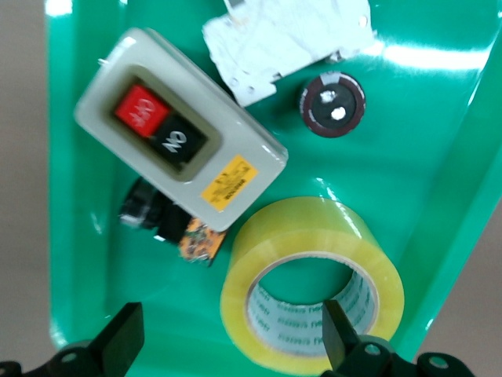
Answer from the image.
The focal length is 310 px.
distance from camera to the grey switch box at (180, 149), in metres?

About 0.146 metres.

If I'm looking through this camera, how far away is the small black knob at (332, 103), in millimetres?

It's roughly 141 millimetres from the lens.

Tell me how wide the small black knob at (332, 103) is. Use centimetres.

3.0 centimetres

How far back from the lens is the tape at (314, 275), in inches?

Depth: 9.0 inches.

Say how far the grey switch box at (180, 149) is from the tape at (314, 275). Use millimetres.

Estimated: 142 millimetres.

